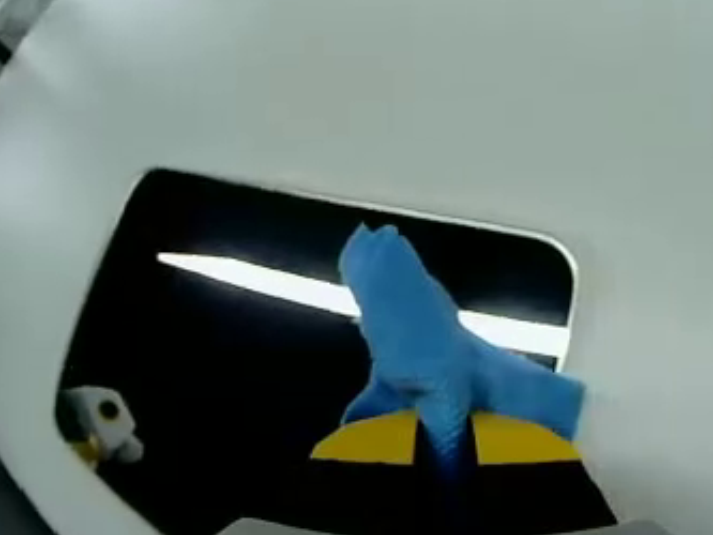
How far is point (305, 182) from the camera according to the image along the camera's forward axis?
0.631ft

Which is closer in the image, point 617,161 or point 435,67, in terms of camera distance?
point 617,161

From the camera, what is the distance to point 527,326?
0.436 ft

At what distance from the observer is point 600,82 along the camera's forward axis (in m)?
0.15

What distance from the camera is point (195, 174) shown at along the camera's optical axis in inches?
8.48

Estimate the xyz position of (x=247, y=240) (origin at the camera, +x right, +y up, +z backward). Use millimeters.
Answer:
(-46, 10, -187)

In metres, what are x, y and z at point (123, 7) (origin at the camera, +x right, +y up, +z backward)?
(-0.264, 0.265, -0.382)

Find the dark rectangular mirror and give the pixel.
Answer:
(249, 373)

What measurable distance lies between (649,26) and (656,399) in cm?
16.4

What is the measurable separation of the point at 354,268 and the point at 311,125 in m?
0.10

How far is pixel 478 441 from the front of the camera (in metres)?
0.09

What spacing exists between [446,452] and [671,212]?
0.368ft

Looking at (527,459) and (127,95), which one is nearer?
(527,459)

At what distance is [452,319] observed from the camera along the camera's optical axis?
12.0cm

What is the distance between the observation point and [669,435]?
0.359 ft

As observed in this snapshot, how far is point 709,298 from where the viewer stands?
116 mm

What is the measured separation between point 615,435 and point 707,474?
0.04m

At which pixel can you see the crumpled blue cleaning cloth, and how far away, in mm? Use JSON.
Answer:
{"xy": [420, 345], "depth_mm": 116}

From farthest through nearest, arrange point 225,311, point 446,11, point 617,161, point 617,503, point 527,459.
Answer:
point 446,11 > point 225,311 > point 617,161 > point 617,503 > point 527,459
